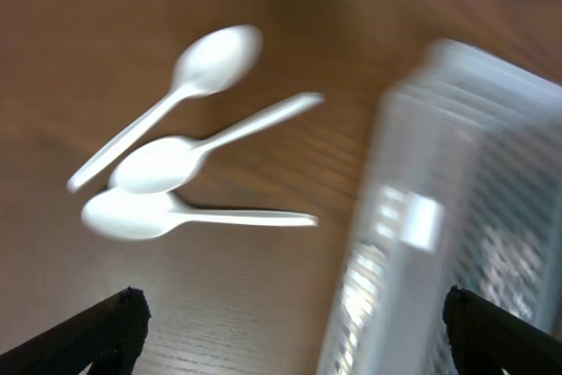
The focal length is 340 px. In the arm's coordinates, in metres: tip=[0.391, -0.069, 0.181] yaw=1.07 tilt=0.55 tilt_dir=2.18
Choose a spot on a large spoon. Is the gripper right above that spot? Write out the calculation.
Large spoon: at (163, 163)
Where the gripper would land: (231, 237)
Error right in the image ≈ -0.052 m
Error up in the image ≈ 0.057 m
Image right, in the arm's axes = (cos(yaw), sin(yaw)) = (cos(1.07), sin(1.07)) = (0.480, 0.877)
Image up, in the arm's axes = (-sin(yaw), cos(yaw)) = (-0.877, 0.480)
Move = error right × image right + error up × image up = -0.052 × (0.480, 0.877) + 0.057 × (-0.877, 0.480) = (-0.075, -0.018) m
New position = tip + move = (0.391, -0.069) + (-0.075, -0.018) = (0.316, -0.087) m
Distance to move = √((-0.075)² + (-0.018)²) = 0.077 m
Lined up (within 0.02 m)? 0.077 ≥ 0.02, so no
